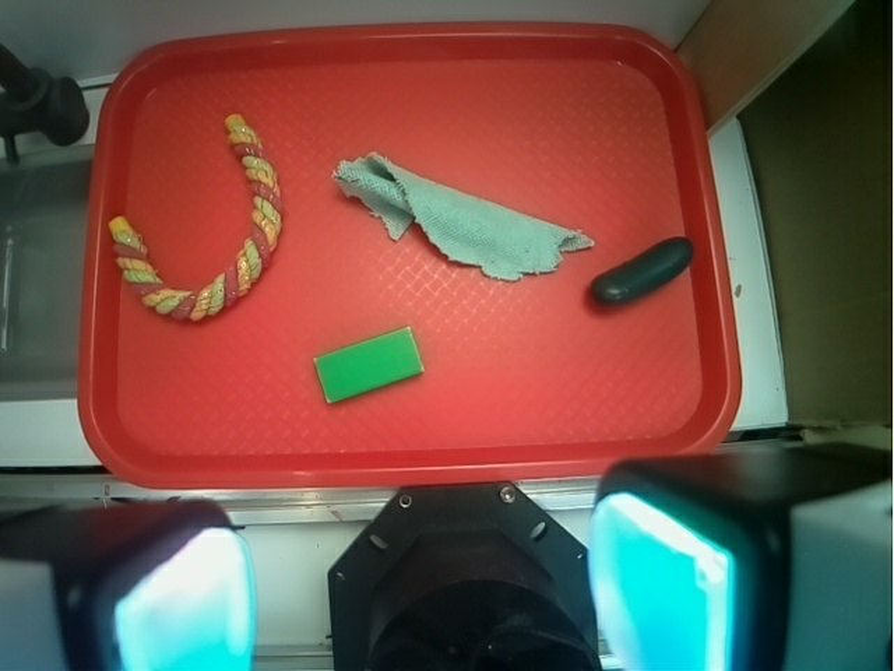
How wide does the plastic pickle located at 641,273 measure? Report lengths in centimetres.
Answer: It's about 2.4 cm across.
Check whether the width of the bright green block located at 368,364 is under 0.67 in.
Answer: no
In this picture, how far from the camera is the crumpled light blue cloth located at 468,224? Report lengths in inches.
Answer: The crumpled light blue cloth located at 468,224 sits about 11.4 in away.
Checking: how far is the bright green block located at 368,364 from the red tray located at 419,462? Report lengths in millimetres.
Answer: Looks like 67 mm.
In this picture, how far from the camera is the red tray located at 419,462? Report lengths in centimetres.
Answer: Its depth is about 27.7 cm.
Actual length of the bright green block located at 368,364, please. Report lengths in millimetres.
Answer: It comes to about 62 mm.
